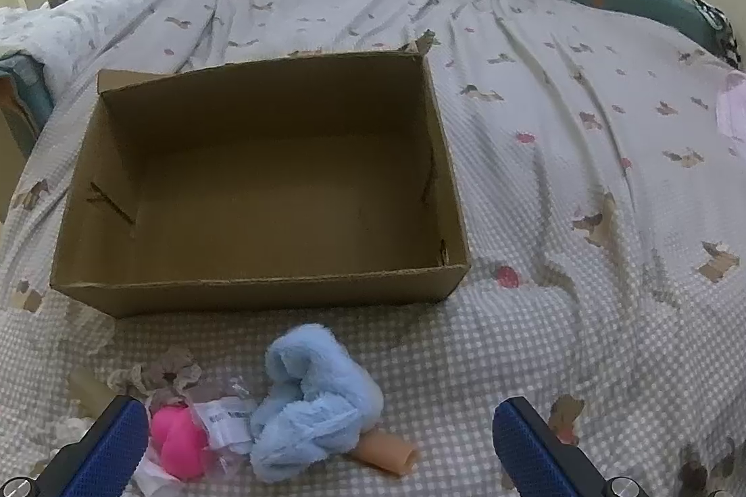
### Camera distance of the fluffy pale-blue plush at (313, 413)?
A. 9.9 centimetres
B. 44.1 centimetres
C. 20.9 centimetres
C. 20.9 centimetres

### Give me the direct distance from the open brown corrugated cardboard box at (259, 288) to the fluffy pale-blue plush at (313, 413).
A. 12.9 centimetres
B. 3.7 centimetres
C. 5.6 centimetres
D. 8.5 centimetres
D. 8.5 centimetres

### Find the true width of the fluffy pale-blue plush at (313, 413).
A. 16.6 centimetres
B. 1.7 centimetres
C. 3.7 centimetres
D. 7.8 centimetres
D. 7.8 centimetres

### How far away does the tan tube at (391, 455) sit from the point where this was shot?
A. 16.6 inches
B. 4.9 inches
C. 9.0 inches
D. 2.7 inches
C. 9.0 inches

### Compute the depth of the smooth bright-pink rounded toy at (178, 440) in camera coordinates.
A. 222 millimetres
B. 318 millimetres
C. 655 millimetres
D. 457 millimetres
A. 222 millimetres

